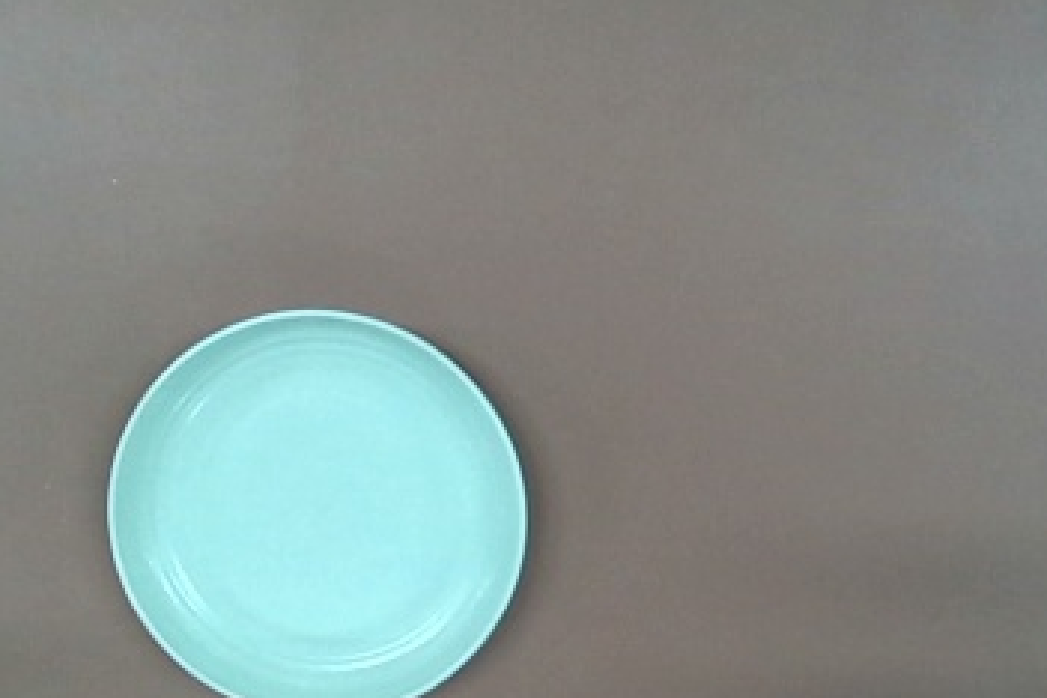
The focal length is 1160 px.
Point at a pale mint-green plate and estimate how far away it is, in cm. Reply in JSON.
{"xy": [314, 496], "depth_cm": 56.5}
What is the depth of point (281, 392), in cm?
55.4
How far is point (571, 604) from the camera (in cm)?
57.5
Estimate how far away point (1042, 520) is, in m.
0.56
